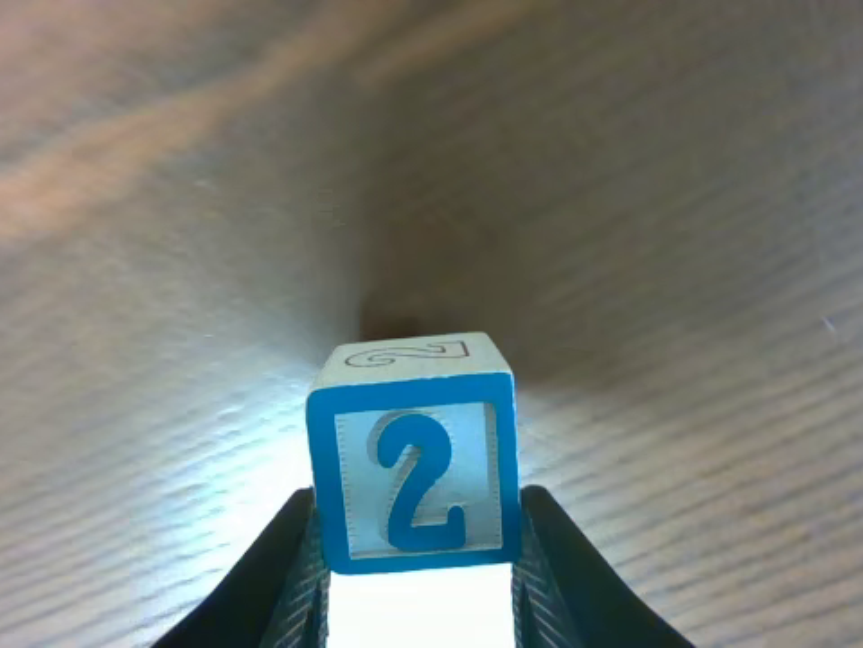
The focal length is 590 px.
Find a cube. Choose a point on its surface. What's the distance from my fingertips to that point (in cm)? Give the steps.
Where the fingertips would meet: pixel (410, 536), depth ≈ 9.5 cm
Cube: pixel (410, 413), depth ≈ 8.2 cm
Ahead = object depth - fingertip depth = 8.2 - 9.5 = -1.3 cm
Right of the fingertips ≈ 0.0 cm
Down from the fingertips ≈ -2.2 cm
Total distance = √(ahead² + right² + down²) = √((-1.3)² + 0.0² + (-2.2)²) = 2.6 cm
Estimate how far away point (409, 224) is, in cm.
11.6
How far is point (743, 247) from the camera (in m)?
0.112
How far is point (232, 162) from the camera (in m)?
0.116
